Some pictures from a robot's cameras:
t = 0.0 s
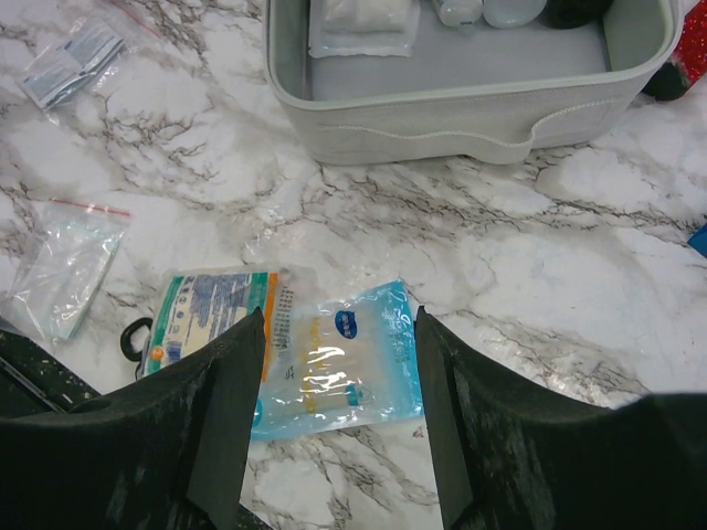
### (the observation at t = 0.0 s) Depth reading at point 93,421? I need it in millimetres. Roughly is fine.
About 62 mm.

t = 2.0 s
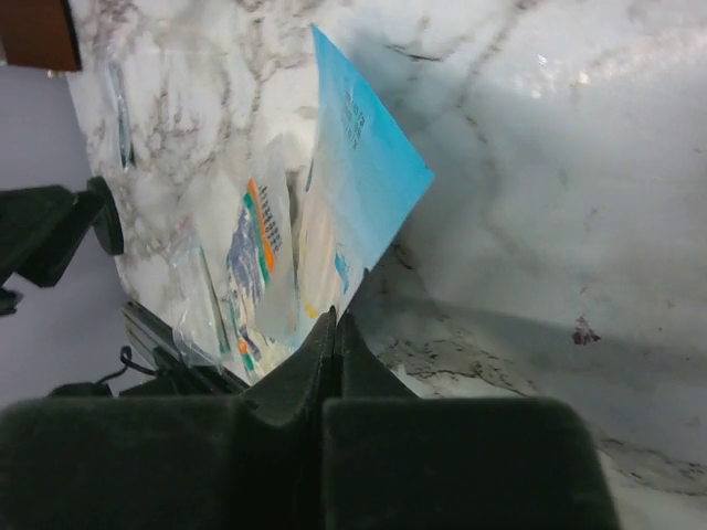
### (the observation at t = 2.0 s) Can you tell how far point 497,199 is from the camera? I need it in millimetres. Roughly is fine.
About 128 mm.

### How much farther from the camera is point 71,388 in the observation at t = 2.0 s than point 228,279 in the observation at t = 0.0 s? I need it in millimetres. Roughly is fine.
99 mm.

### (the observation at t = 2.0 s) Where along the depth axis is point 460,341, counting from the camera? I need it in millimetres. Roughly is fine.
About 154 mm.

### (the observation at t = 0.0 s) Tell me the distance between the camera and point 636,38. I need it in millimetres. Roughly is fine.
About 283 mm.

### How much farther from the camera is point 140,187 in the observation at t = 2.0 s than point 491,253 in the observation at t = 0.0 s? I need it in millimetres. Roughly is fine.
118 mm.

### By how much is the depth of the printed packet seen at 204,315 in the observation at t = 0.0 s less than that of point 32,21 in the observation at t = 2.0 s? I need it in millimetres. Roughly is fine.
137 mm.

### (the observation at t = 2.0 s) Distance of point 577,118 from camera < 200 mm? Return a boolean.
True

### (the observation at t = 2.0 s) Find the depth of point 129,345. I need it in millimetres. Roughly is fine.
About 723 mm.

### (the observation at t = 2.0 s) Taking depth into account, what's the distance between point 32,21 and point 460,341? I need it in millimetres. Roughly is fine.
About 571 mm.

